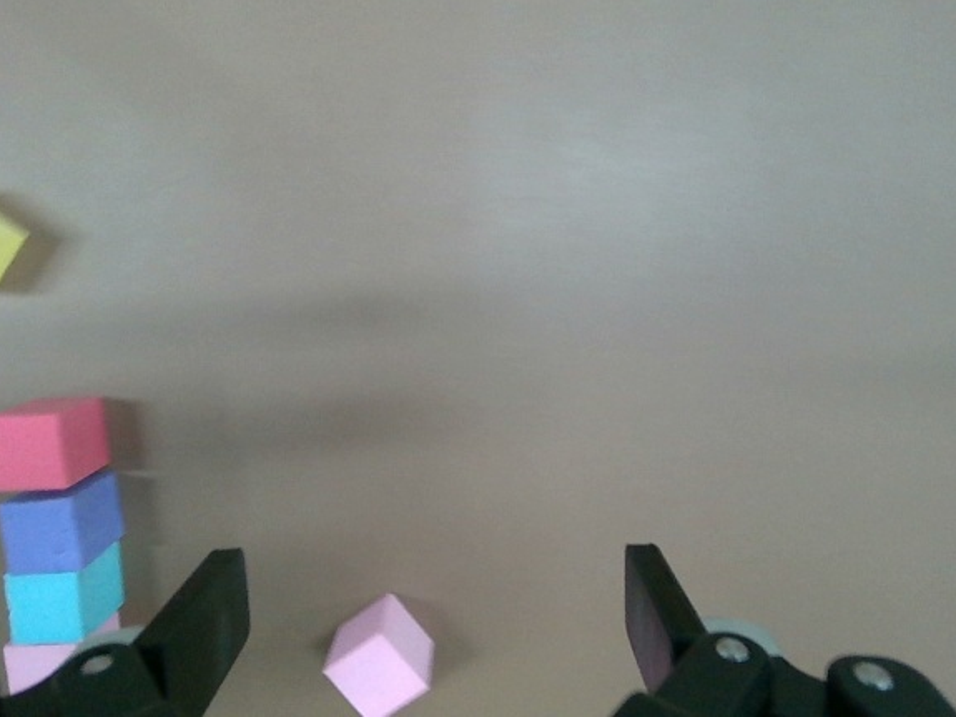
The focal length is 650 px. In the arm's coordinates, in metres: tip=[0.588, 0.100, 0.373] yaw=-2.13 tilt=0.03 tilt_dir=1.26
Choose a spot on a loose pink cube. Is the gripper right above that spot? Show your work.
Loose pink cube: pixel (381, 652)
Going straight down, the gripper lands at: (479, 336)
Offset right in the picture ≈ -0.080 m
Offset up in the picture ≈ -0.246 m
Picture right, in the arm's axes = (cos(yaw), sin(yaw)) = (cos(-2.13), sin(-2.13)) = (-0.531, -0.848)
Picture up, in the arm's axes = (-sin(yaw), cos(yaw)) = (0.848, -0.531)
Move = offset right × picture right + offset up × picture up = -0.080 × (-0.531, -0.848) + (-0.246) × (0.848, -0.531) = (-0.166, 0.198) m
Target = tip + move = (0.588, 0.100) + (-0.166, 0.198) = (0.422, 0.298) m
Distance to move = √((-0.166)² + 0.198²) = 0.258 m
Lined up (within 0.02 m)? 0.258 ≥ 0.02, so no
